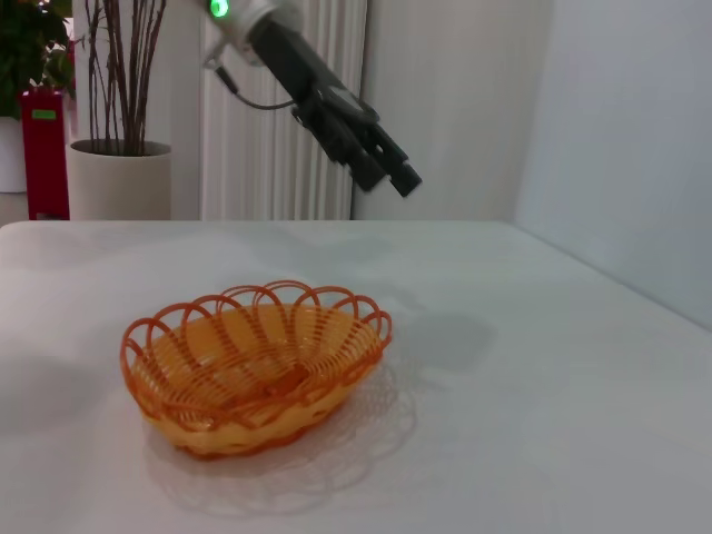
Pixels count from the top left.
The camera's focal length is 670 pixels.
Input: From where this photo was taken, how far away is the spot at pixel 653,96?
A: 13.2 in
B: 25.9 in
C: 51.0 in
Output: B
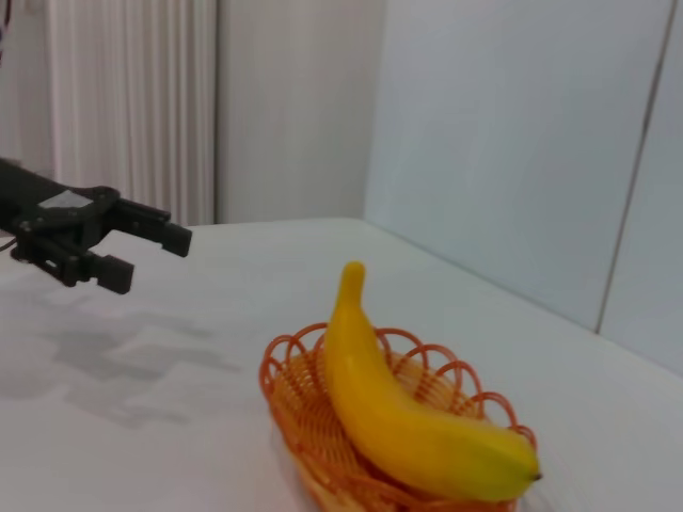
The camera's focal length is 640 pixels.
Input: From where this photo was taken, how far away is the spot at pixel 621,31?
A: 3.1 in
B: 9.7 in
C: 5.5 in
D: 17.4 in
Output: D
